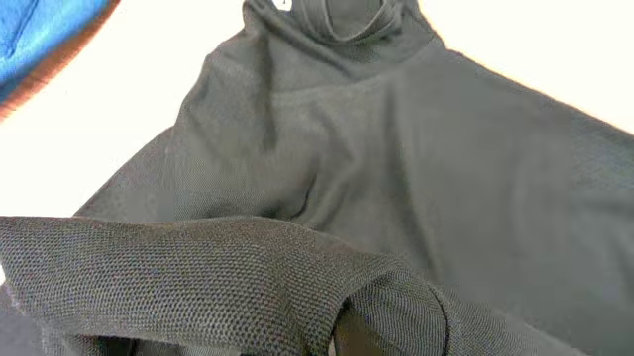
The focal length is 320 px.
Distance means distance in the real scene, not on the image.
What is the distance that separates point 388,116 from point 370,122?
0.016 metres

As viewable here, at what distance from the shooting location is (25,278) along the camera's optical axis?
0.234 ft

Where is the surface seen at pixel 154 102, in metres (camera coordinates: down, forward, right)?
(-0.052, 0.218, -0.111)

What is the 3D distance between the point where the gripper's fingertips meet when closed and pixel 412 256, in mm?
151

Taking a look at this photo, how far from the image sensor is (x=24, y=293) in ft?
0.234

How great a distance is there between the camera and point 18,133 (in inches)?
7.82

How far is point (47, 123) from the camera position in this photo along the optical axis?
0.203 metres

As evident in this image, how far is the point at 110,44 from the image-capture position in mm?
221

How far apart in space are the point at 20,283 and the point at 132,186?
14.1 centimetres

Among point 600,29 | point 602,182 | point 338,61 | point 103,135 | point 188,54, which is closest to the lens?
point 103,135

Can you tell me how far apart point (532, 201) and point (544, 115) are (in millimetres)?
79

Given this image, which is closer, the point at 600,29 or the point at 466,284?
the point at 466,284

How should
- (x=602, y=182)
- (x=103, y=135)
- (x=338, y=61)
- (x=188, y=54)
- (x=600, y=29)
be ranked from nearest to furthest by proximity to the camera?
1. (x=103, y=135)
2. (x=188, y=54)
3. (x=338, y=61)
4. (x=602, y=182)
5. (x=600, y=29)

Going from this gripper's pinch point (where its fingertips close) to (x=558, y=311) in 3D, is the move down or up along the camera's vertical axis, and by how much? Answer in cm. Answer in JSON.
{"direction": "down", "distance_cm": 6.6}

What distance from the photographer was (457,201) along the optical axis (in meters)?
0.243

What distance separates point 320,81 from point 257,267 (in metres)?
0.198

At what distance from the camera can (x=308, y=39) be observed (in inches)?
9.77

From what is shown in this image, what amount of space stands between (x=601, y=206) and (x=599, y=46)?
0.516 ft

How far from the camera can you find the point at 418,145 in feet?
0.811

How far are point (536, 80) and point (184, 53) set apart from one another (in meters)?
0.294

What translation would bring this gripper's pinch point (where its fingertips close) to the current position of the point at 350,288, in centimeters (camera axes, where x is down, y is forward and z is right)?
(-0.8, -2.0, 0.9)

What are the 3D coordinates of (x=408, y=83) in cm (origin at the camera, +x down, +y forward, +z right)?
(-7.6, 25.7, 7.3)

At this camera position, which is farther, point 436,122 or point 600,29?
point 600,29

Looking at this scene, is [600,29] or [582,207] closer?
[582,207]

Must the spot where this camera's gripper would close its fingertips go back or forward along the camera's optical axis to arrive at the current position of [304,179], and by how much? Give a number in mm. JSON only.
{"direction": "forward", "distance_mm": 127}

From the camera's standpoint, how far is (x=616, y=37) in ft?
1.019

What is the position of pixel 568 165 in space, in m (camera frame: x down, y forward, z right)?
(-0.011, 0.269, 0.212)
